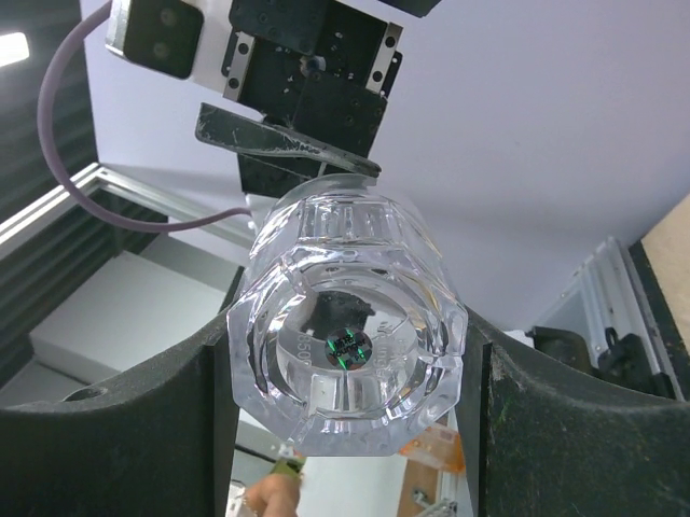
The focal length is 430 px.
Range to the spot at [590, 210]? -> Maybe 65.5 cm.
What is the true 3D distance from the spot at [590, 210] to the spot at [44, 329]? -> It's about 338.4 cm.
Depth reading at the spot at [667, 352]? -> Maybe 49.6 cm.
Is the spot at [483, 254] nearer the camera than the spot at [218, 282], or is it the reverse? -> The closer one is the spot at [483, 254].
